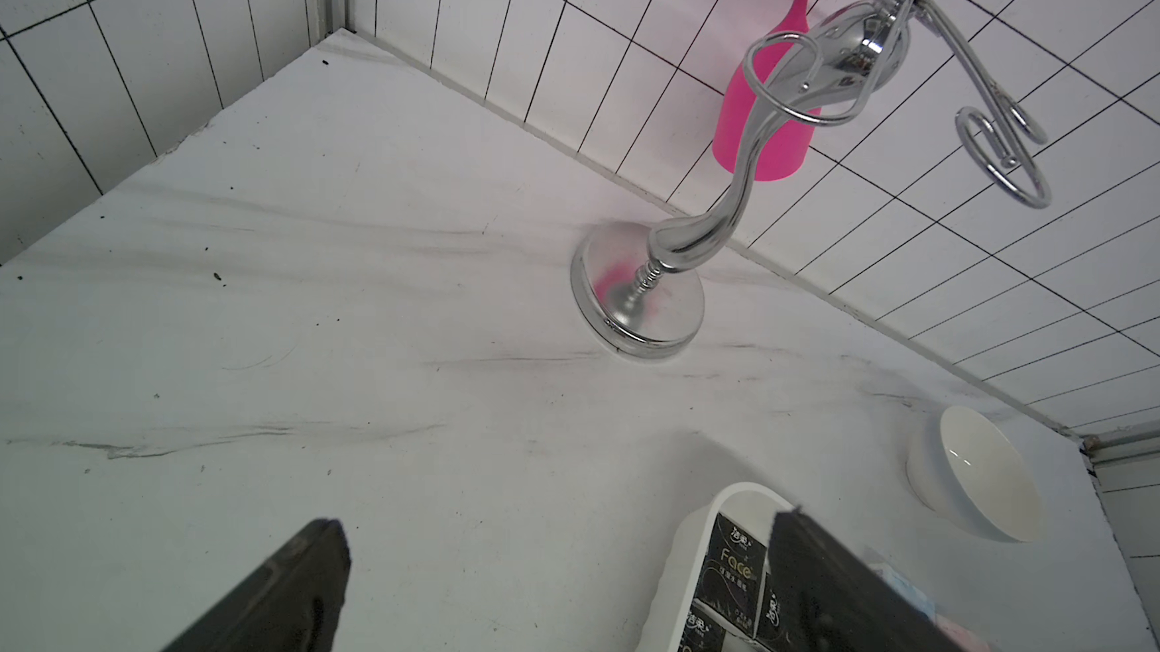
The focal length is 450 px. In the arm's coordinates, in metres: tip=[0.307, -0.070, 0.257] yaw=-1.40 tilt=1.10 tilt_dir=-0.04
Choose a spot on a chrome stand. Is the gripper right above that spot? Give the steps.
Chrome stand: at (636, 283)
Going straight down, the gripper lands at: (403, 580)
Offset right in the picture ≈ 0.185 m
Offset up in the picture ≈ 0.236 m
Picture right, in the arm's axes = (cos(yaw), sin(yaw)) = (cos(-1.40), sin(-1.40)) = (0.170, -0.985)
Picture up, in the arm's axes = (-sin(yaw), cos(yaw)) = (0.985, 0.170)
Move = offset right × picture right + offset up × picture up = 0.185 × (0.170, -0.985) + 0.236 × (0.985, 0.170) = (0.264, -0.142) m
New position = tip + move = (0.307, -0.070) + (0.264, -0.142) = (0.571, -0.212) m
Distance to move = √(0.264² + (-0.142)²) = 0.300 m
Lined up (within 0.02 m)? 0.300 ≥ 0.02, so no
